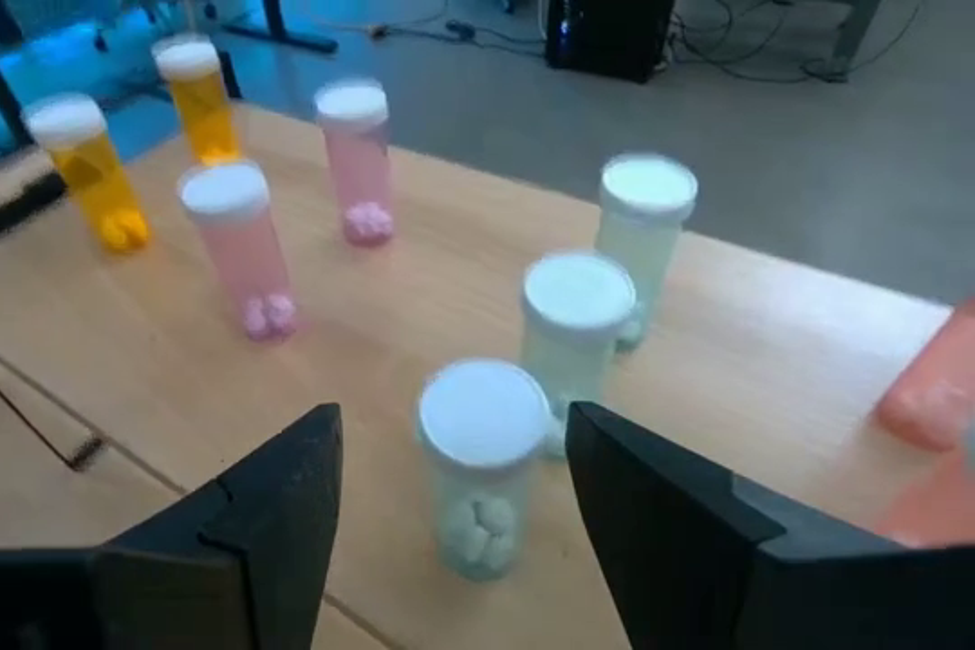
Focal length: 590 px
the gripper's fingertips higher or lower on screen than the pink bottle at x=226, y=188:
lower
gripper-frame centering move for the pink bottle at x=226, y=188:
0.067 metres left, 0.032 metres up
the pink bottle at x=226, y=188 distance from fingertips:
0.114 metres
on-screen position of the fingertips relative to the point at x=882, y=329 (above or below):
below
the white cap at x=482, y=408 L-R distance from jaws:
0.004 metres right
